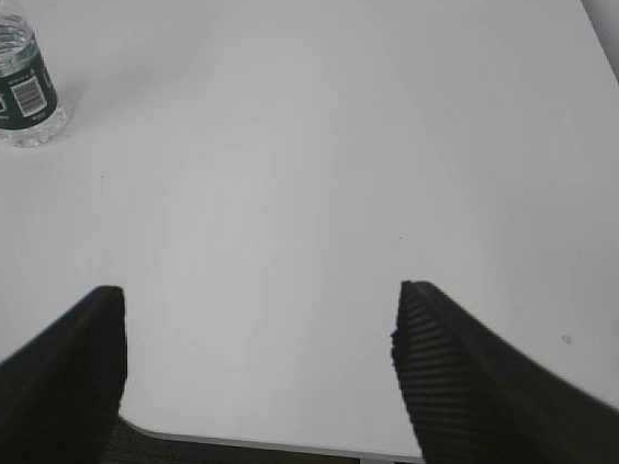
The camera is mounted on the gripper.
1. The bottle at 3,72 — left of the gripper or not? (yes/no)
yes
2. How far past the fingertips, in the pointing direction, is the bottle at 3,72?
0.289 m
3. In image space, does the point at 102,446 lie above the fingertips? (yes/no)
no
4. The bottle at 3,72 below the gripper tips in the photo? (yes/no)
no
